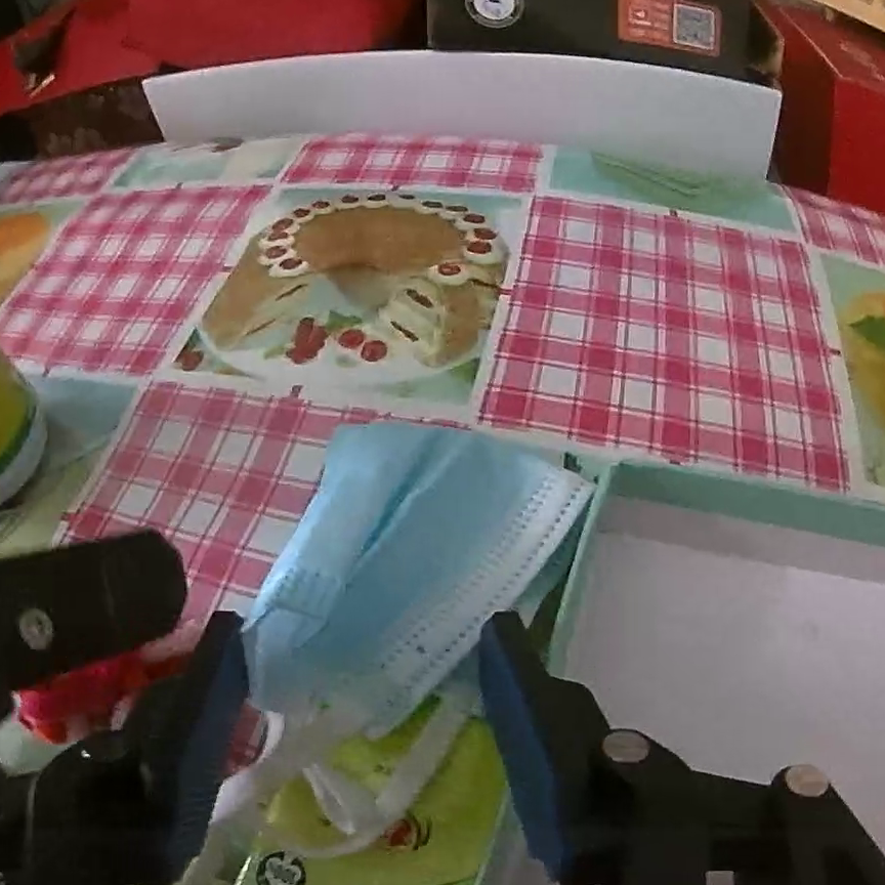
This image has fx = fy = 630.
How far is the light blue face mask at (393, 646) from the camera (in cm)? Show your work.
Physical size ≈ 4.6 cm
Endpoints: (263, 585), (464, 680)
Size in the image = √((464 − 263)² + (680 − 585)²) = 222 px
Distance from the camera = focal length × physical size ÷ size in the image = 630 × 4.6 ÷ 222 = 13.1 cm
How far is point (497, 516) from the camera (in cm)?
14.2
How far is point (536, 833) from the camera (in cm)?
7.5
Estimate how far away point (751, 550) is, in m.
0.142
